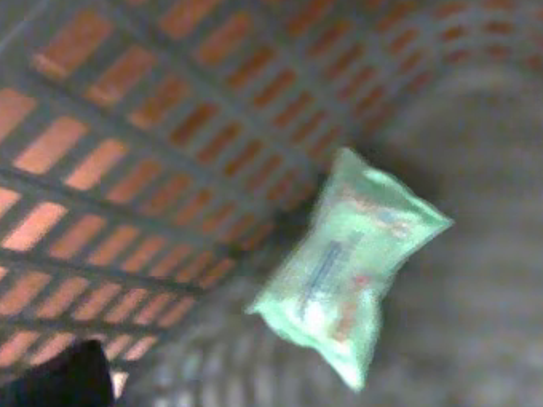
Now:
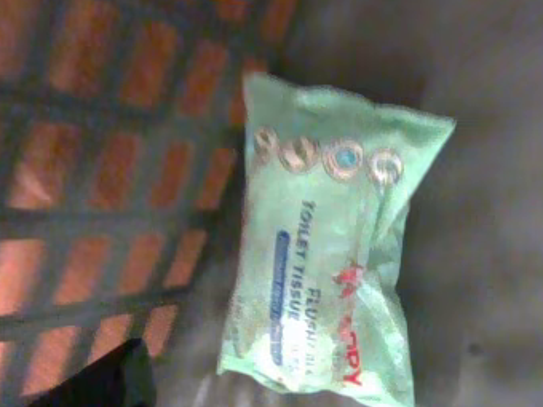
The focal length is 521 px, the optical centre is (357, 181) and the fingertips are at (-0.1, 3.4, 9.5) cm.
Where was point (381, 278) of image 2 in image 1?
[377, 290]
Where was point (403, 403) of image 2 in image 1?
[360, 367]
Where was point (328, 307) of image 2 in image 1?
[343, 293]
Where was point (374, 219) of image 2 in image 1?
[386, 256]
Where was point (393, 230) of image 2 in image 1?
[394, 266]
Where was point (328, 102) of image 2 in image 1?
[384, 181]
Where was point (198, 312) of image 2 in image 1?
[244, 273]
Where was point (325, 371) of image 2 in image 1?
[324, 329]
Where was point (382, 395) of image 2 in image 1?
[351, 357]
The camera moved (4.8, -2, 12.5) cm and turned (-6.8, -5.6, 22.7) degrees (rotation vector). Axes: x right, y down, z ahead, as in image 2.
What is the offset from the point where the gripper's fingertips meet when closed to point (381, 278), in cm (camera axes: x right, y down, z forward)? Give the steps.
Same point in image 1: (377, 290)
Lens distortion: small
Corrected for the turn = (377, 290) rotated by (6.8, 5.6, -22.7) degrees = (455, 203)
Shift in y = 203 - 278 = -75 px
Pixels from centre = 203 - 181 = 22 px
Depth = (focal length * move down - pixels from centre * move ahead) / shift = (521 * (-2) - 22 * 12.5) / (-75) = (-1042 - 275) / (-75) = -1317 / (-75) = 17.6 cm
Right of the camera = (x - centre x) * depth / focal length = (381 - 357) * 17.6 / 521 = 0.8 cm
Down from the camera = (y - centre y) * depth / focal length = (278 - 181) * 17.6 / 521 = 3.3 cm
From the fingertips = (right, down, depth) - fingertips = (0.8, 3.3, 17.6) - (-0.1, 3.4, 9.5) = (0.9, -0.1, 8.1) cm
Is that point where the fingertips would close? no
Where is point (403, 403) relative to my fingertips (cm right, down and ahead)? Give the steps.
Same point in image 1: (360, 367)
Lens distortion: small
Corrected for the turn = (360, 367) rotated by (6.8, 5.6, -22.7) degrees = (467, 278)
Shift in y = 278 - 403 = -125 px
Pixels from centre = 278 - 181 = 97 px
Depth = (focal length * move down - pixels from centre * move ahead) / shift = (521 * (-2) - 97 * 12.5) / (-125) = (-1042 - 1212.5) / (-125) = -2254.5 / (-125) = 18.0 cm
Right of the camera = (x - centre x) * depth / focal length = (403 - 357) * 18.0 / 521 = 1.6 cm
Down from the camera = (y - centre y) * depth / focal length = (403 - 181) * 18.0 / 521 = 7.7 cm
From the fingertips = (right, down, depth) - fingertips = (1.6, 7.7, 18.0) - (-0.1, 3.4, 9.5) = (1.7, 4.3, 8.5) cm
Is that point where the fingertips would close? no
